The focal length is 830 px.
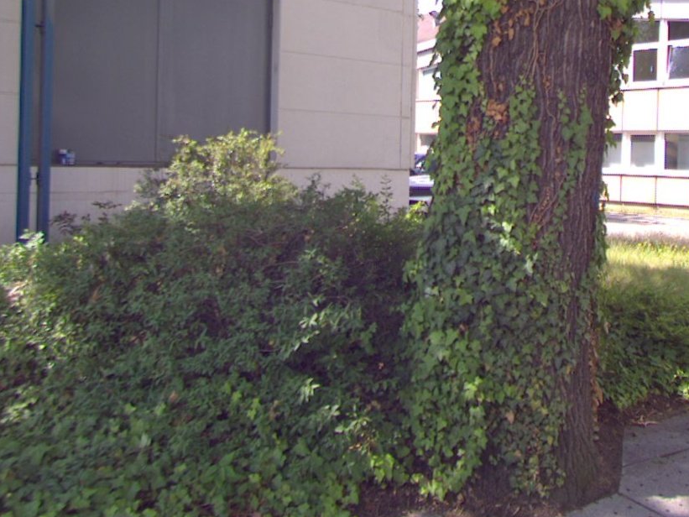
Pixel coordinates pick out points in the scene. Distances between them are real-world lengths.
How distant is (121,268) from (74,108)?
6.40 m

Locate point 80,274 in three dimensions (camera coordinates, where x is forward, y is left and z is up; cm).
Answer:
(425, 128, -6)

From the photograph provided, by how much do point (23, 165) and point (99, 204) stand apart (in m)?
1.15

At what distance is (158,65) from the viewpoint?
1027cm

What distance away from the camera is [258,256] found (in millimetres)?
4152

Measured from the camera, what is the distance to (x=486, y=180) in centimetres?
351

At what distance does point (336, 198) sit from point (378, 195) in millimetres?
564

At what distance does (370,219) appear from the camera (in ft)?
17.4

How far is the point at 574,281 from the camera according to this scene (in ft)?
26.0

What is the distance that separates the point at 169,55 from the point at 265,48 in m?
1.38

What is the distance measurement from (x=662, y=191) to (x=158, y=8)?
17.3 m

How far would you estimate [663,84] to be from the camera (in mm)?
22841

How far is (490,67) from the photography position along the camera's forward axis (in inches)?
138

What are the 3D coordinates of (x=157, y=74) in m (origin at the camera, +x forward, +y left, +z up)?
(10.31, 2.28, 2.19)

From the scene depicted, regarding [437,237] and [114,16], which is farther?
[114,16]

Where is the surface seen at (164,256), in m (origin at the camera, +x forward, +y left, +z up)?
(4.05, 0.84, 0.02)

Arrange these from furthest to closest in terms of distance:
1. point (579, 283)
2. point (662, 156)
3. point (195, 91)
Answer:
point (662, 156) > point (195, 91) > point (579, 283)

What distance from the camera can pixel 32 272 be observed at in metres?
4.71

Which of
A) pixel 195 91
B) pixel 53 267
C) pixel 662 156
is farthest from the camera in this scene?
pixel 662 156

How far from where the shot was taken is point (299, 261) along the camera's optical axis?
14.8 feet

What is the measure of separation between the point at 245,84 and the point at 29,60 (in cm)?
305

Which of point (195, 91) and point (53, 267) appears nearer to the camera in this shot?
point (53, 267)

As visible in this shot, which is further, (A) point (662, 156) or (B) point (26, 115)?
(A) point (662, 156)
